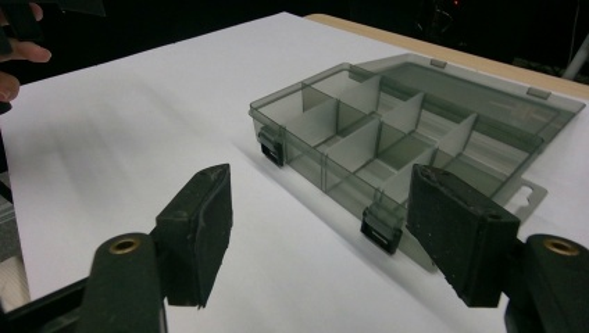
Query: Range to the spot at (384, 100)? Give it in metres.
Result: 0.316
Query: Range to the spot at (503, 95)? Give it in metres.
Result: 0.332
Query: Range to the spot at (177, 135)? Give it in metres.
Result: 0.315
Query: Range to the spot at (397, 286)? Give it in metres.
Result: 0.184
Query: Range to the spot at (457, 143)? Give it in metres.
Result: 0.246
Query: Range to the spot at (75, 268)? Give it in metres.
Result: 0.203
